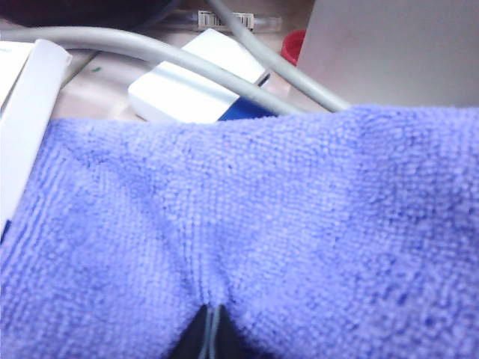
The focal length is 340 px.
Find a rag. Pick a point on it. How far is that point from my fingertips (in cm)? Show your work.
Where the fingertips would meet: pixel (211, 310), depth ≈ 9.6 cm
Rag: pixel (254, 225), depth ≈ 10.1 cm
Forward = object depth - fingertip depth = 10.1 - 9.6 = 0.5 cm
Right of the fingertips ≈ 1.2 cm
Down from the fingertips ≈ -2.3 cm
Straight-line distance = √(forward² + right² + down²) = √(0.5² + 1.2² + (-2.3)²) = 2.6 cm
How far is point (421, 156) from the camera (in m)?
0.081
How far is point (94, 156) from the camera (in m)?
0.111
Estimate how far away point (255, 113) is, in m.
0.147
